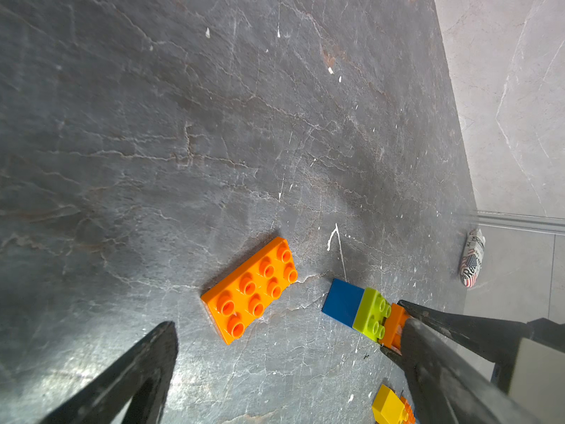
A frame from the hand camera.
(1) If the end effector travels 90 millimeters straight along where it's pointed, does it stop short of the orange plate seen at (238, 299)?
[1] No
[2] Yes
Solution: 1
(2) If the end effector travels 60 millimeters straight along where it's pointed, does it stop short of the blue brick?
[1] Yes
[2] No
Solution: 1
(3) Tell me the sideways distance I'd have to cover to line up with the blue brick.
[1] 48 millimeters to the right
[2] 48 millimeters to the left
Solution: 1
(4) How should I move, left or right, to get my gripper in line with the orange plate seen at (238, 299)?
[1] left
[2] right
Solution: 1
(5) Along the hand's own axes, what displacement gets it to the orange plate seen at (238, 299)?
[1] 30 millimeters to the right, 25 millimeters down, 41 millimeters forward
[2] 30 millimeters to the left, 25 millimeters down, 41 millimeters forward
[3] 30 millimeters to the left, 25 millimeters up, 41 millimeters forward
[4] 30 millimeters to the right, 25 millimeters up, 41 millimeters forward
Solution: 2
